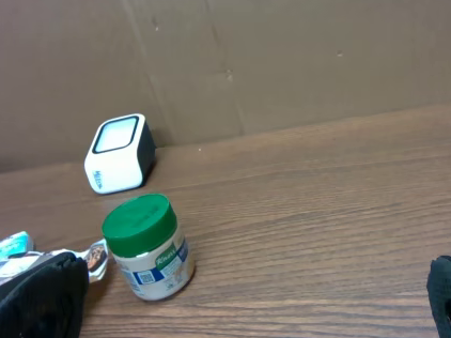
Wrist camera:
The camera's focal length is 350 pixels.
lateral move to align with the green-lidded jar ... 10.7 centimeters left
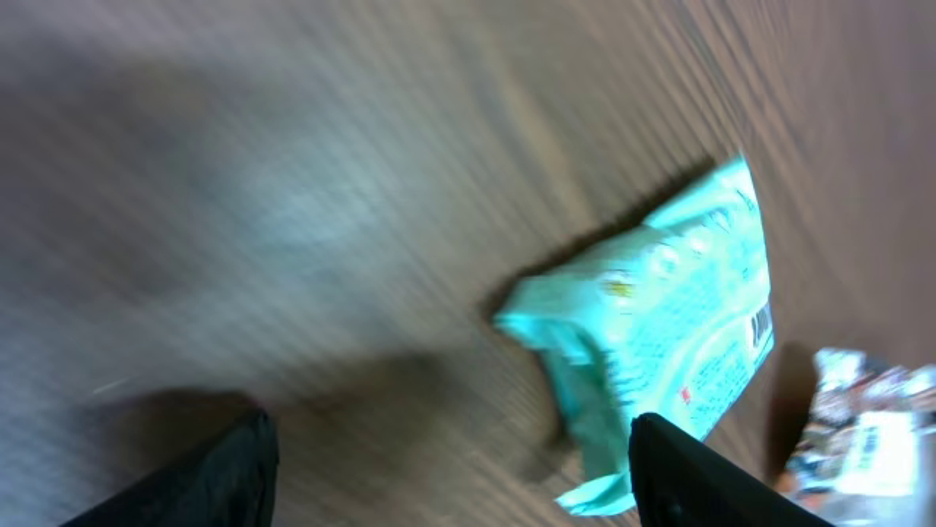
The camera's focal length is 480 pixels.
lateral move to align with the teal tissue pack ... 5.1 centimeters right
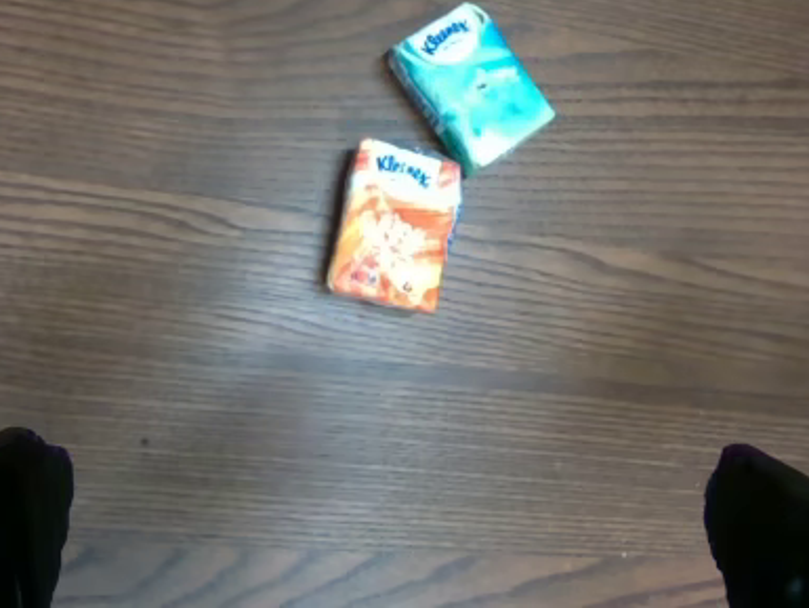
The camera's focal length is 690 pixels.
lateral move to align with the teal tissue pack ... 3.6 centimeters right
